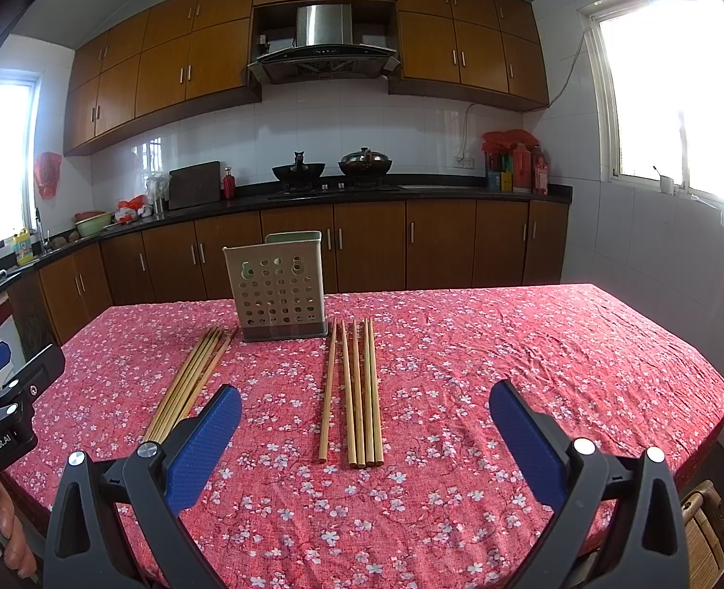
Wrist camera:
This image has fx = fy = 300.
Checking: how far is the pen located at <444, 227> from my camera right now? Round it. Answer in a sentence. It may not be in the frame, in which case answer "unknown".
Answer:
unknown
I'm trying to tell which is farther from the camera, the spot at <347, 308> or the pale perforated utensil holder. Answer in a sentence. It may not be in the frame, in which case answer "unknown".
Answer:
The spot at <347, 308> is deeper.
